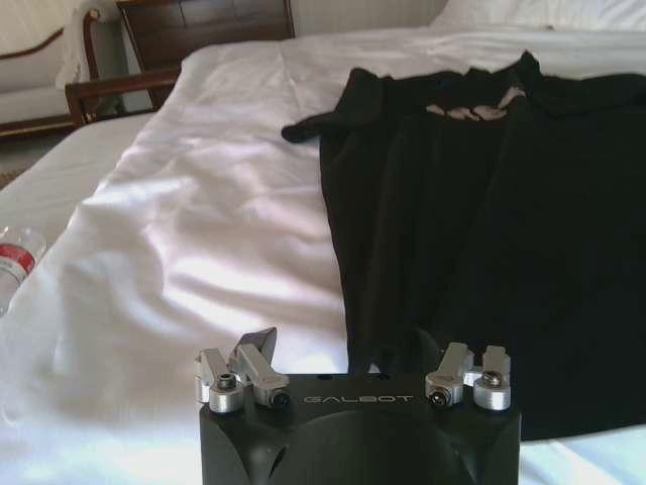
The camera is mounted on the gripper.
Operator: How far away does point (323, 369) sit from the point where this was shot? Answer in a sentence.
Robot: The scene depth at point (323, 369) is 23.6 centimeters.
Operator: How far away does point (470, 279) sit from the point where this was shot? Answer in a sentence.
Robot: The scene depth at point (470, 279) is 26.7 centimeters.
Operator: How far away does point (341, 21) sit from the point where this was shot? Answer in a sentence.
Robot: The scene depth at point (341, 21) is 331.4 centimeters.
Operator: How far away does point (195, 61) sit from the point where this was shot? Answer in a sentence.
Robot: The scene depth at point (195, 61) is 138.8 centimeters.
Operator: How far away does point (396, 307) sit from the point where this was shot? Answer in a sentence.
Robot: The scene depth at point (396, 307) is 25.5 centimeters.
Operator: How far away does point (119, 296) sit from the point where this was shot? Answer in a sentence.
Robot: The scene depth at point (119, 296) is 29.7 centimeters.
